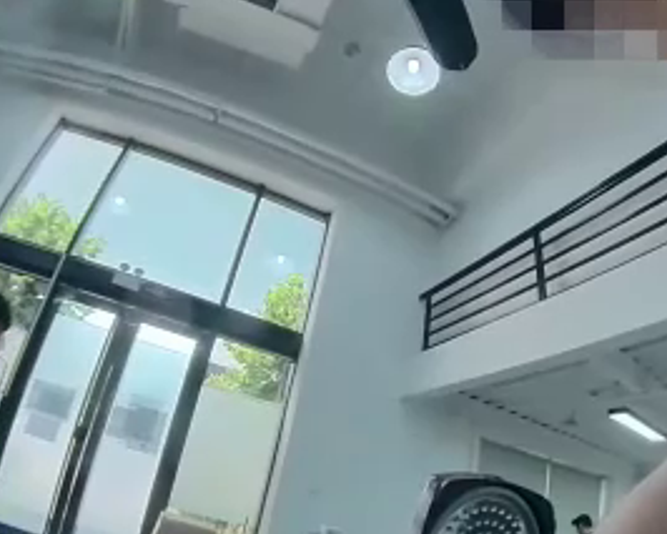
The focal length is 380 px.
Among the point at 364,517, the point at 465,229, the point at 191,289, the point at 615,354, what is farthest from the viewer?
the point at 465,229

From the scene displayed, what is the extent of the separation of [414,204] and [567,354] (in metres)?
2.81

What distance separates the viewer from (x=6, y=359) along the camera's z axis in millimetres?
2609

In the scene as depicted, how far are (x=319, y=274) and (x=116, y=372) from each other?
237.2 cm

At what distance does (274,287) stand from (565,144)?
10.652ft

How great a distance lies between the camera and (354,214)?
4765 millimetres

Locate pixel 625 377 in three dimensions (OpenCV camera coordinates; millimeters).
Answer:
(2352, 734, 2630)

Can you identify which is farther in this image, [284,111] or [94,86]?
[284,111]

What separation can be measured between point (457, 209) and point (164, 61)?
4.01 meters

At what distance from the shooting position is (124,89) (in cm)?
385.3

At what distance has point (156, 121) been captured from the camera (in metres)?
4.18

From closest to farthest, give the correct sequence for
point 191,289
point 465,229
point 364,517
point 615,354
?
point 615,354
point 364,517
point 191,289
point 465,229

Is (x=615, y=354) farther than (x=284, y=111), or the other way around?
(x=284, y=111)

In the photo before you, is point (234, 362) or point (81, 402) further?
point (234, 362)

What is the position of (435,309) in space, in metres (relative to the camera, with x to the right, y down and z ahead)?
(1.171, 0.463, 4.375)

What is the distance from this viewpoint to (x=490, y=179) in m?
4.43

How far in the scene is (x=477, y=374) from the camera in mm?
3106

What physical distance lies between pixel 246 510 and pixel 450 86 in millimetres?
5204

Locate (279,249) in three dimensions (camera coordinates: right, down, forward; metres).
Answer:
(-0.613, -0.212, 4.414)

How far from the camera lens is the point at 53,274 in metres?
3.12

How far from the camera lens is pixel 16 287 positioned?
295.0 cm

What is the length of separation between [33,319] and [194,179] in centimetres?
240.1

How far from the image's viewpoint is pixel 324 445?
3323 mm
